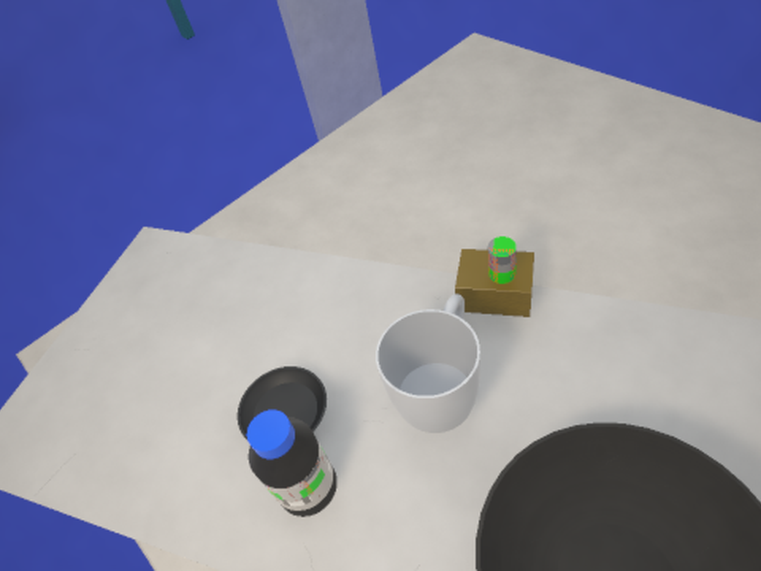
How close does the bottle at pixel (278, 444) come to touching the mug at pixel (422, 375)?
0.06 m
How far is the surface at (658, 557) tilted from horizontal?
1 deg
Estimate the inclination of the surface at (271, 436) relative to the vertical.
89 deg
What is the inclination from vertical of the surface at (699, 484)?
31 deg
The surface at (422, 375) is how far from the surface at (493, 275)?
0.11 m
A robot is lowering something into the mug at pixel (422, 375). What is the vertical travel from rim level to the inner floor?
0.07 m
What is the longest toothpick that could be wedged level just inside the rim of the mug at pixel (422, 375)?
0.08 m
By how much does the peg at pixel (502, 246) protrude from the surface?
0.04 m
